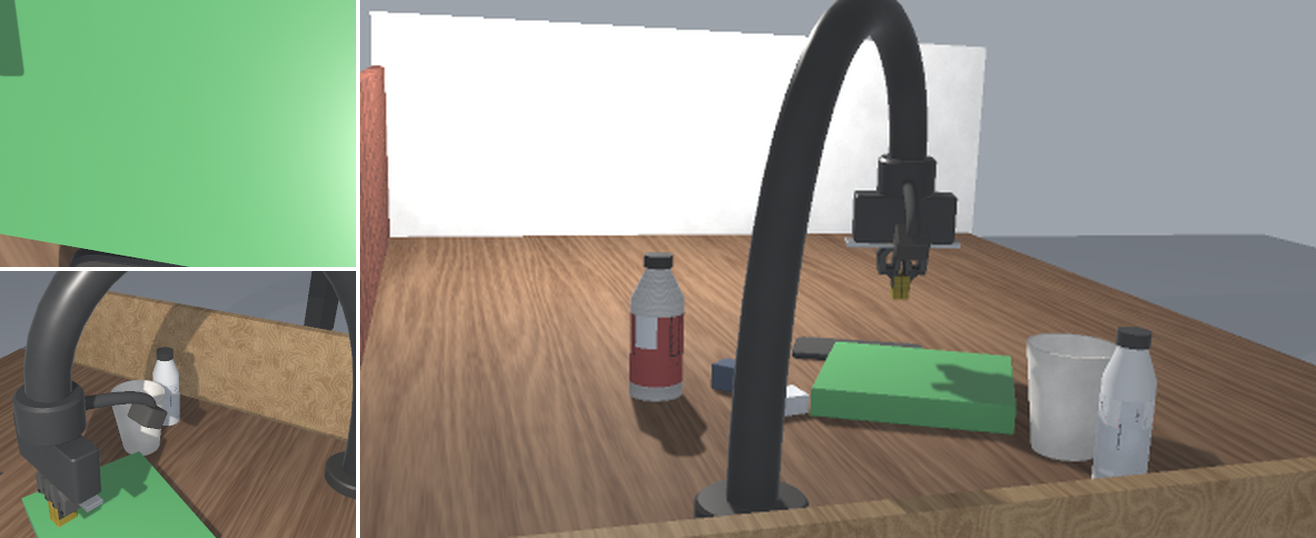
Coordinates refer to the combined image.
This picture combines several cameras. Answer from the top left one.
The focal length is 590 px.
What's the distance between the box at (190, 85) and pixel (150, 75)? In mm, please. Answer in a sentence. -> My estimate is 11 mm.
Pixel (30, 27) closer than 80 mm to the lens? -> no
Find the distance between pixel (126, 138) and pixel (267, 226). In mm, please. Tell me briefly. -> approx 53 mm
